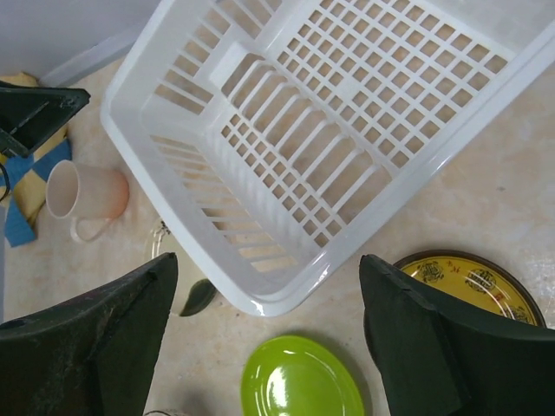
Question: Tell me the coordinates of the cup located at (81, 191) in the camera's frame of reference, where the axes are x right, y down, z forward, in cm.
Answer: (-27.8, -2.8, 47.9)

